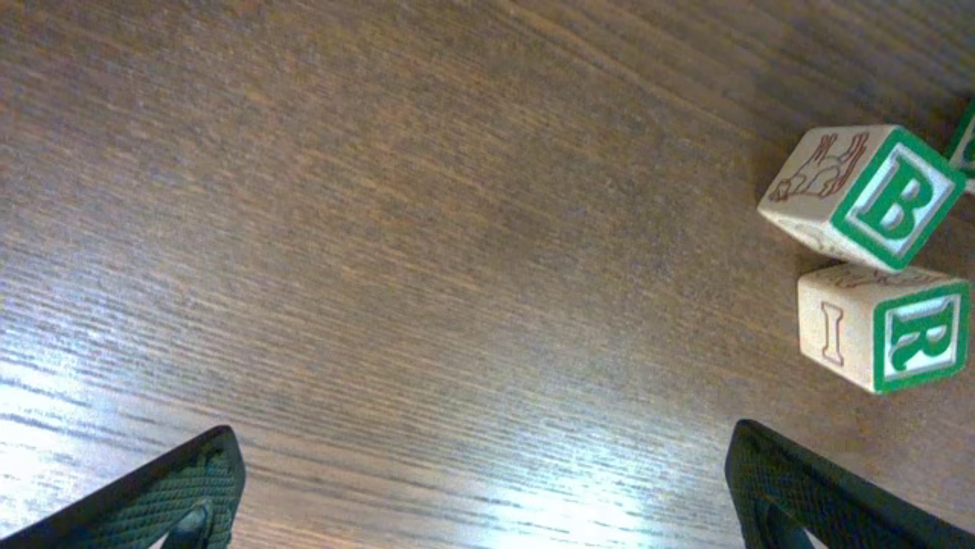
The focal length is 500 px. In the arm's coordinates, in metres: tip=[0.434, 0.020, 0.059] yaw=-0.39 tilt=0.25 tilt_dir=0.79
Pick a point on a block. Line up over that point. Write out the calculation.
Block: pixel (864, 189)
Going straight down, the gripper lands at: (466, 334)
Error right in the image ≈ 0.103 m
Error up in the image ≈ 0.049 m
Image right, in the arm's axes = (cos(yaw), sin(yaw)) = (cos(-0.39), sin(-0.39)) = (0.925, -0.380)
Image up, in the arm's axes = (-sin(yaw), cos(yaw)) = (0.380, 0.925)
Move = error right × image right + error up × image up = 0.103 × (0.925, -0.380) + 0.049 × (0.380, 0.925) = (0.114, 0.006) m
New position = tip + move = (0.434, 0.020) + (0.114, 0.006) = (0.548, 0.026) m
Distance to move = √(0.114² + 0.006²) = 0.114 m
Lined up already (within 0.02 m)? 0.114 ≥ 0.02, so no
